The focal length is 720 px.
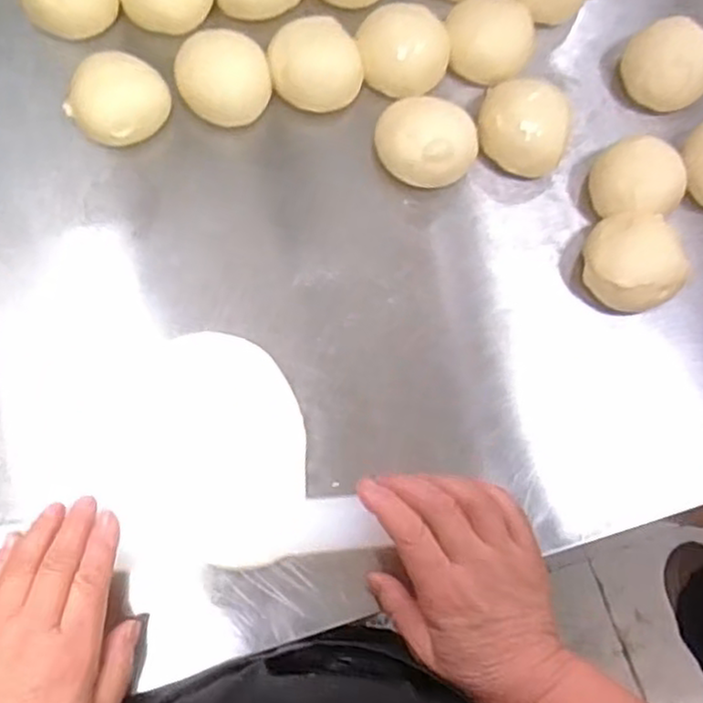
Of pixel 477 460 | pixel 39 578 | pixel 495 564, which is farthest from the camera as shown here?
pixel 477 460

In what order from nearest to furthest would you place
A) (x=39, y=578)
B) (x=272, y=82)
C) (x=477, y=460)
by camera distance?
(x=39, y=578)
(x=477, y=460)
(x=272, y=82)

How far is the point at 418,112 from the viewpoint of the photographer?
1.652 ft

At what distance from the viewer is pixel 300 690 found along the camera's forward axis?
13.52 inches

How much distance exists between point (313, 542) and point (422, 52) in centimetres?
35.9

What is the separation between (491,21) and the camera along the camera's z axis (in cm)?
54.3

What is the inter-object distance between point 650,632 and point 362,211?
1.15 m

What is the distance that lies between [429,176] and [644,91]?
0.18 m

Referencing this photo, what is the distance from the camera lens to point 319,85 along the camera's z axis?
520 millimetres

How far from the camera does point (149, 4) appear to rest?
531mm

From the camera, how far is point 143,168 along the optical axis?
507mm

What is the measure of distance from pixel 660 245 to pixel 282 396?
26.7 cm

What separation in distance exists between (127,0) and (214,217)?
17.3cm

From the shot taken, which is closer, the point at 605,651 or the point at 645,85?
the point at 645,85

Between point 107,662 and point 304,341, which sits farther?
point 304,341

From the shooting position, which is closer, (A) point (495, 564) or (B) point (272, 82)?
(A) point (495, 564)

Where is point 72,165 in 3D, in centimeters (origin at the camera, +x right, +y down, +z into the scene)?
(-19.2, -12.7, 49.5)

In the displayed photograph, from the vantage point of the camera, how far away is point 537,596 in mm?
398

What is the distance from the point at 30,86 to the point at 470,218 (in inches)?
12.79

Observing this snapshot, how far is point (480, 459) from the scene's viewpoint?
46.1 centimetres

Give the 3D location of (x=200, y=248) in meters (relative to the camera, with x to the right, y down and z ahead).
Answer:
(-0.104, -0.070, 0.498)

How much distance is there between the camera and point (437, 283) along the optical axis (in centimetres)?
49.8

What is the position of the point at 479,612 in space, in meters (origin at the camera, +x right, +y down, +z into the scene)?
(0.068, 0.139, 0.378)
